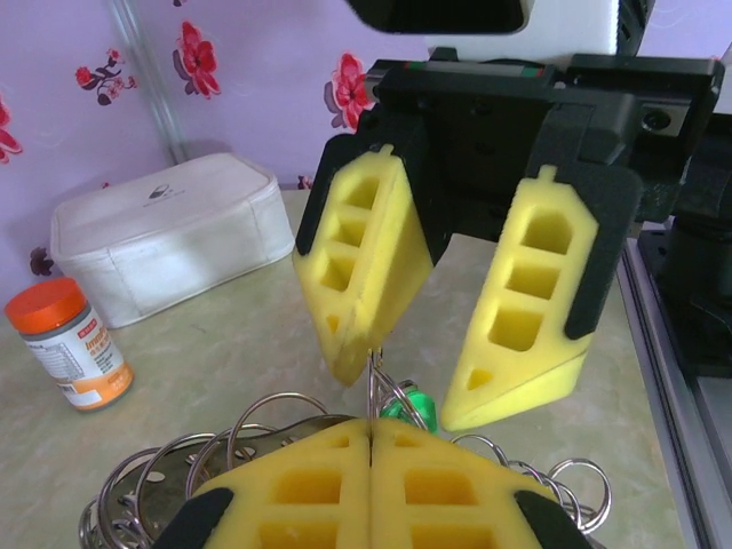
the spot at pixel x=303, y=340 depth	422 millimeters
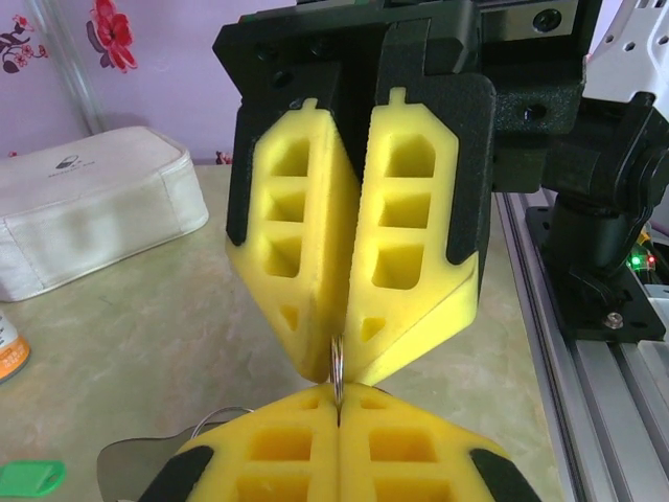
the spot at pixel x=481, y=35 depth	105 millimeters
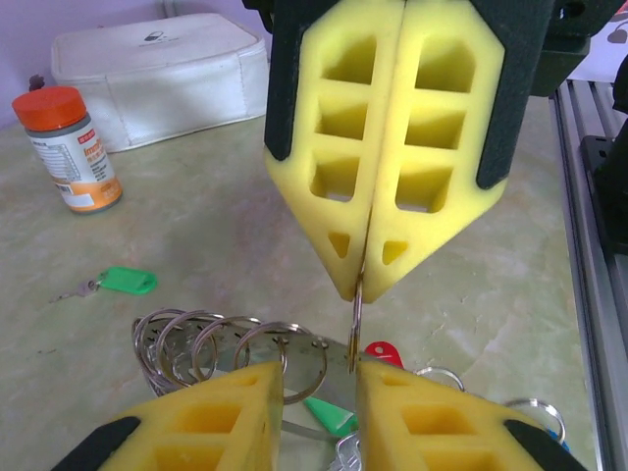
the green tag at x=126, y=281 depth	304 millimeters
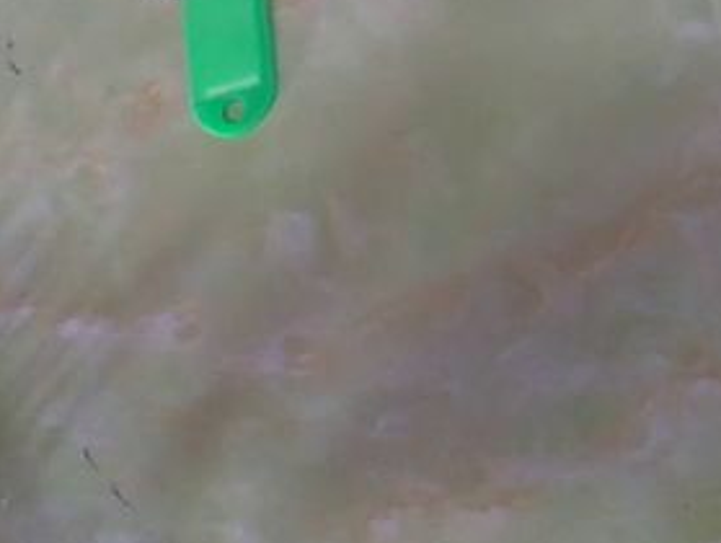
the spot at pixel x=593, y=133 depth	202 millimeters
